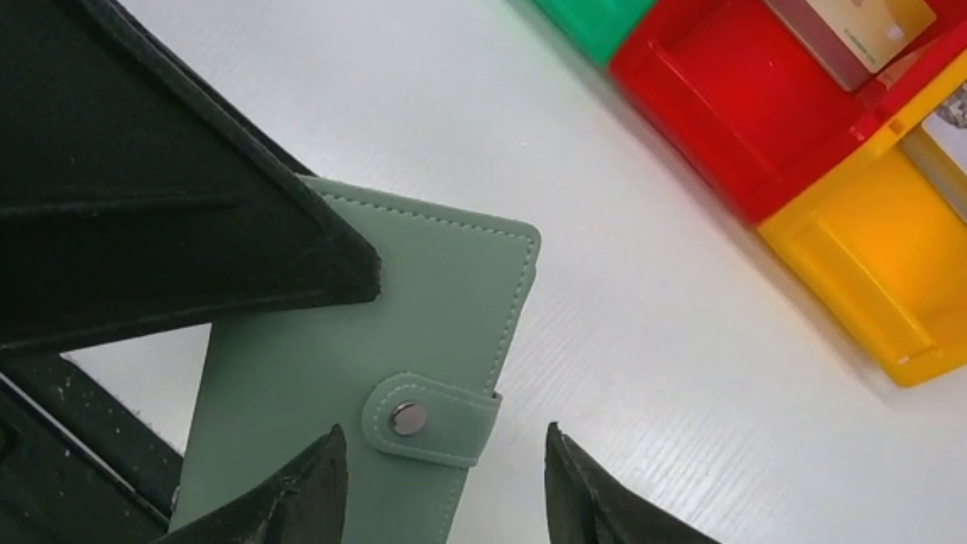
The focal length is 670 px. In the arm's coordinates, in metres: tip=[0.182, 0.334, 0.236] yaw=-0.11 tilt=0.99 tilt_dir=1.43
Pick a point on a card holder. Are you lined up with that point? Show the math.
Card holder: pixel (401, 369)
Spot straight below the gripper: (443, 450)
Gap right in the picture: about -0.010 m
Gap up in the picture: about 0.020 m
Picture right, in the arm's axes = (cos(yaw), sin(yaw)) = (cos(-0.11), sin(-0.11)) = (0.994, -0.110)
Picture up, in the arm's axes = (-sin(yaw), cos(yaw)) = (0.110, 0.994)
Move = gap right * picture right + gap up * picture up = -0.010 * (0.994, -0.110) + 0.020 * (0.110, 0.994) = (-0.008, 0.021) m
Target = tip + move = (0.182, 0.334) + (-0.008, 0.021) = (0.174, 0.355) m
Distance to move = sqrt((-0.008)^2 + 0.021^2) = 0.022 m
Lined up (within 0.02 m)? 0.022 >= 0.02, so no
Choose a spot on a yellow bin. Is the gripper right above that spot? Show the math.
Yellow bin: pixel (869, 237)
Spot straight below the gripper: (443, 450)
Gap right in the picture: about 0.252 m
Gap up in the picture: about 0.119 m
Picture right, in the arm's axes = (cos(yaw), sin(yaw)) = (cos(-0.11), sin(-0.11)) = (0.994, -0.110)
Picture up, in the arm's axes = (-sin(yaw), cos(yaw)) = (0.110, 0.994)
Move = gap right * picture right + gap up * picture up = 0.252 * (0.994, -0.110) + 0.119 * (0.110, 0.994) = (0.264, 0.091) m
Target = tip + move = (0.182, 0.334) + (0.264, 0.091) = (0.446, 0.425) m
Distance to move = sqrt(0.264^2 + 0.091^2) = 0.279 m
Lined up (within 0.02 m)? 0.279 >= 0.02, so no
